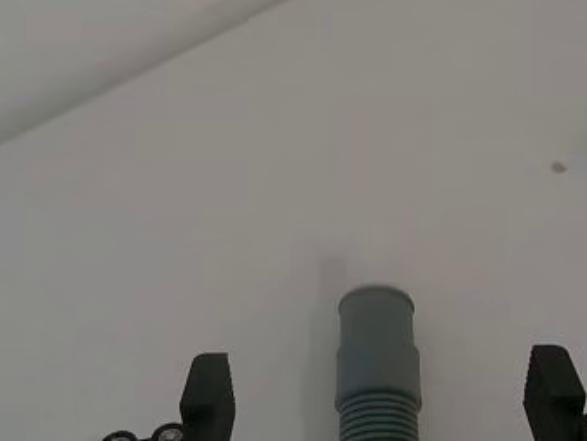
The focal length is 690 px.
camera to the point at x=53, y=333 longer than camera to the point at x=166, y=53? True or false?
false
distance camera the point at x=361, y=413
[metres]
Depth: 0.185 meters.
How much distance separates the camera from the point at x=169, y=229 (metres)?
Roughly 0.280 meters from the viewpoint.
